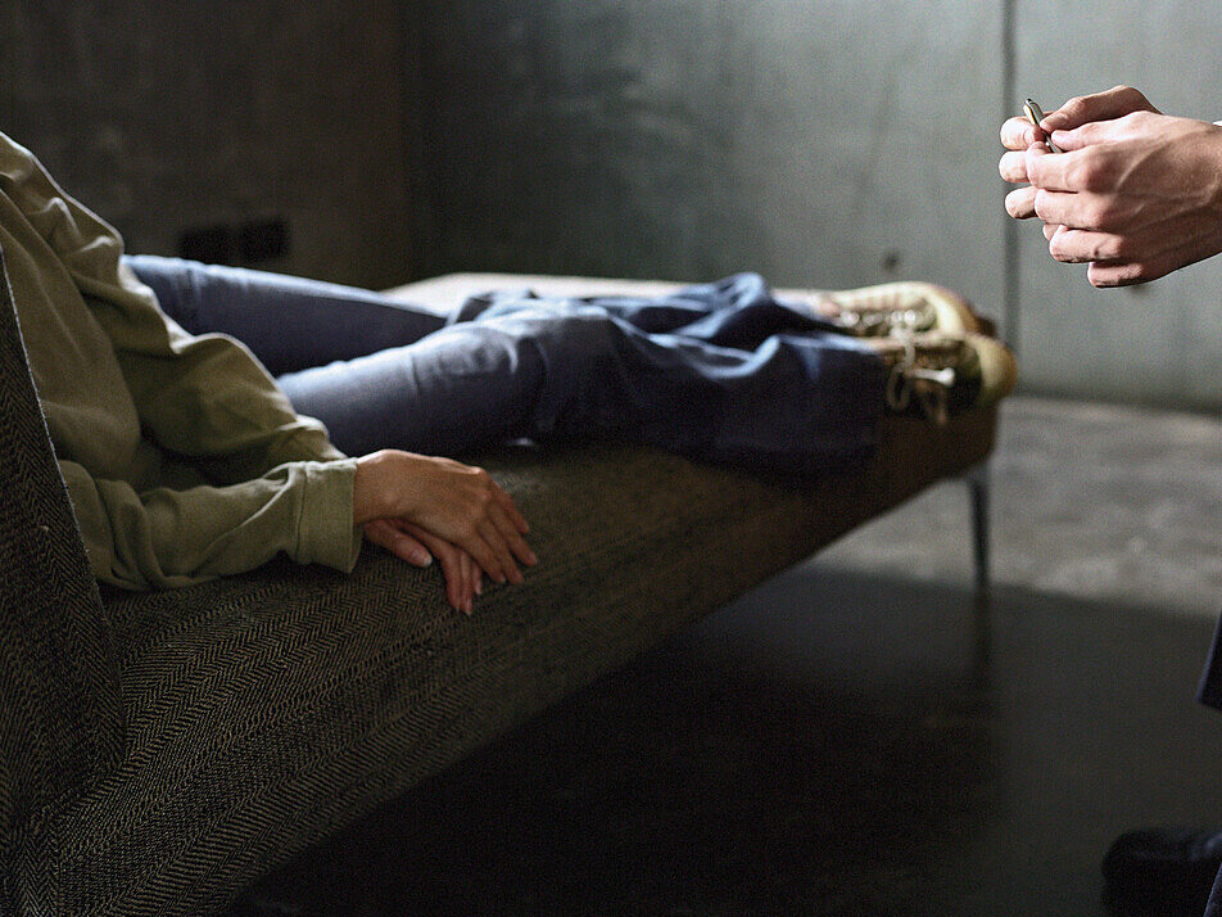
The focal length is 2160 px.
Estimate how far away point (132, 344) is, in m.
1.868
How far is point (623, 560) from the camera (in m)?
2.021
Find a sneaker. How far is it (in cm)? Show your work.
Position in the image: (900, 311)
Endpoints: (815, 307), (989, 324)
Size in the image = √((989 - 815)² + (324 - 307)²) = 175 px
Real size ≈ 20.8 cm
Distance = focal length × real size / size in the image = 2160 × 20.8 / 175 = 256.7 cm
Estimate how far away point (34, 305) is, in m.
1.771
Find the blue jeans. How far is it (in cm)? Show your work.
Position in the image: (547, 365)
Endpoints: (163, 308), (879, 398)
Size in the image = √((879 - 163)² + (398 - 308)²) = 722 px
Real size ≈ 72.3 cm
Distance = focal length × real size / size in the image = 2160 × 72.3 / 722 = 216.3 cm
